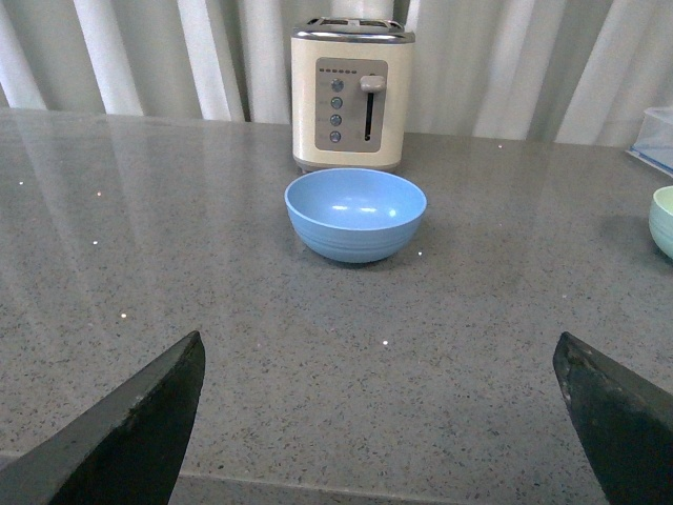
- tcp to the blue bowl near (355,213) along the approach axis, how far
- about 13.9 inches
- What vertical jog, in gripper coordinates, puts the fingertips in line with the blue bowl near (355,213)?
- down: 4.8 inches
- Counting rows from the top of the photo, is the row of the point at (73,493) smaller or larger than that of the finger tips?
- larger
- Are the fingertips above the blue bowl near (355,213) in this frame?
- no
